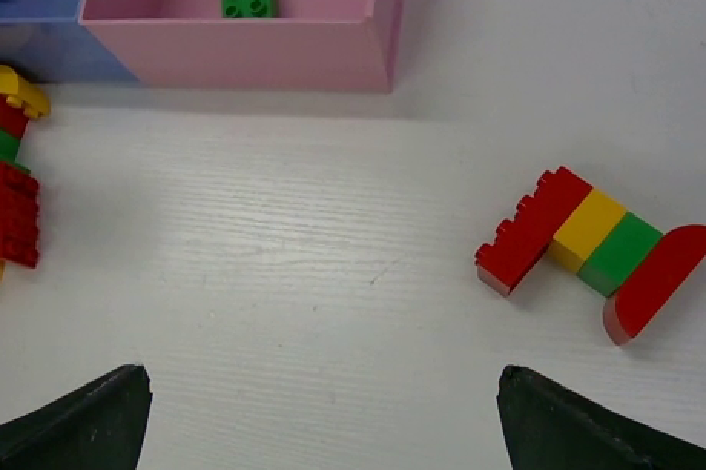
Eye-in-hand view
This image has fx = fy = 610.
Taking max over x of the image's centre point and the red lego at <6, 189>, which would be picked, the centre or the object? the centre
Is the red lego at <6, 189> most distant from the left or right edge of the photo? right
